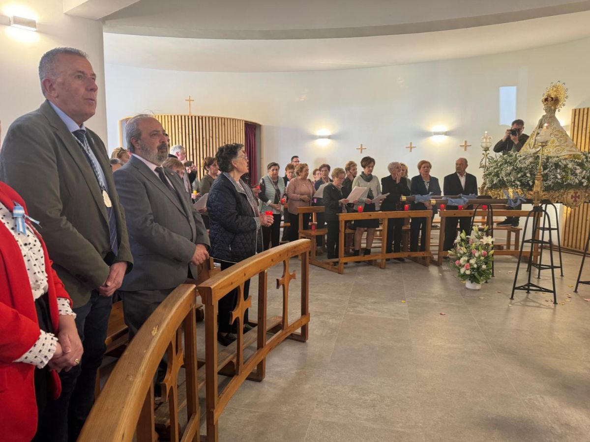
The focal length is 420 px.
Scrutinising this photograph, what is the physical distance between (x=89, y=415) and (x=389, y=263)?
5.40 metres

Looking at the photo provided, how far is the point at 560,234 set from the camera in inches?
307

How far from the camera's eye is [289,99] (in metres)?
10.4

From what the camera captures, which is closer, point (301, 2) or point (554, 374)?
point (554, 374)

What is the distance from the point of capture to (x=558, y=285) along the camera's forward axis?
4.80 meters

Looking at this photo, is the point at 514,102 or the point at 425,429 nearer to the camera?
the point at 425,429

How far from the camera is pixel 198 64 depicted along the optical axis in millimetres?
9391

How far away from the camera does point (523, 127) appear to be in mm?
7316

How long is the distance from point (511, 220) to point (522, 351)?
428 cm

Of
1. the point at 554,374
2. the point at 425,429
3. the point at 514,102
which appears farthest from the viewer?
the point at 514,102

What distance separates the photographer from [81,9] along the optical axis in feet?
14.2

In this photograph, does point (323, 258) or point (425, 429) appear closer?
point (425, 429)

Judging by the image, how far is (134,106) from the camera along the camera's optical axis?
1028 centimetres

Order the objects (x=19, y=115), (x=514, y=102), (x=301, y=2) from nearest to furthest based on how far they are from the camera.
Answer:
(x=19, y=115) → (x=301, y=2) → (x=514, y=102)

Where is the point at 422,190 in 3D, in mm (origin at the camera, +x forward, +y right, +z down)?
(6516, 1953, -472)

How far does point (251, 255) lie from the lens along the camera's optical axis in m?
3.12

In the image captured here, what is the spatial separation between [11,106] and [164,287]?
10.0ft

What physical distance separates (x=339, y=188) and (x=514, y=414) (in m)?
3.94

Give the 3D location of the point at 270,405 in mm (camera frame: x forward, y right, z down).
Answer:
(2326, -134, 1013)

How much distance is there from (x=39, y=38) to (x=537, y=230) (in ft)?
17.4

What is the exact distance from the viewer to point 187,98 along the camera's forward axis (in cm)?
1036

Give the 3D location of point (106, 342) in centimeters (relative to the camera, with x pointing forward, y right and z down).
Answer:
(250, -111, 72)

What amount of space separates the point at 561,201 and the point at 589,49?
4585mm
